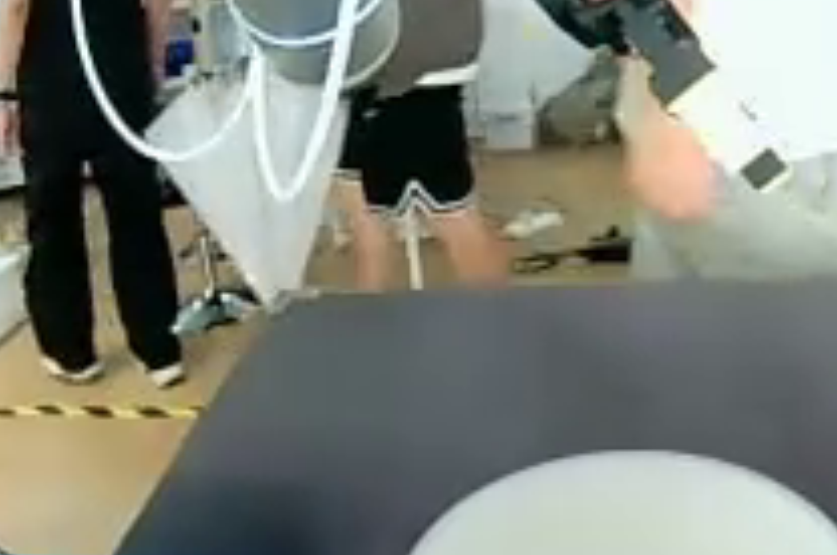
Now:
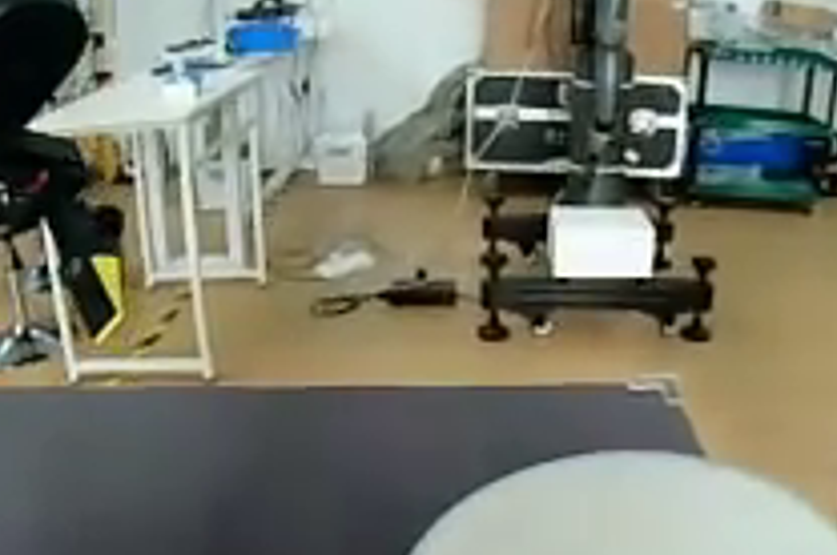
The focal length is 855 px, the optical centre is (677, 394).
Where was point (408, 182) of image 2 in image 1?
[573, 147]
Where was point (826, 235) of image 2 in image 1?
out of view
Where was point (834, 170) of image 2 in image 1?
out of view
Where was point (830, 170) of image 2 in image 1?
out of view
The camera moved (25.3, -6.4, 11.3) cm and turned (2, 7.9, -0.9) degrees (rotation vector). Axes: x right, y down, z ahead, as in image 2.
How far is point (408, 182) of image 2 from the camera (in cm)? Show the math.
In image 1: (573, 147)
Lens distortion: too large to triangulate
Estimated depth ≈ 365.8 cm
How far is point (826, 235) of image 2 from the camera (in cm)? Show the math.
In image 1: out of view, so can't triangulate
Estimated depth ≈ 353.4 cm
